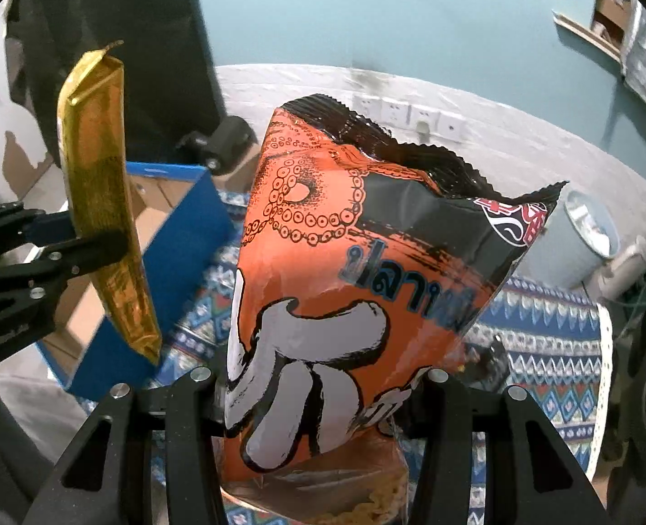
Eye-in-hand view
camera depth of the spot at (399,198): 2.4 inches
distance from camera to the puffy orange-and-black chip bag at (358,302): 2.3 inches
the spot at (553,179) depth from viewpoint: 24.7 inches
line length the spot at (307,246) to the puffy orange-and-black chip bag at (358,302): 0.6 inches
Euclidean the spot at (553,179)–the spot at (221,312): 37.5 inches
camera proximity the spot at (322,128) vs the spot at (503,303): The spot at (322,128)
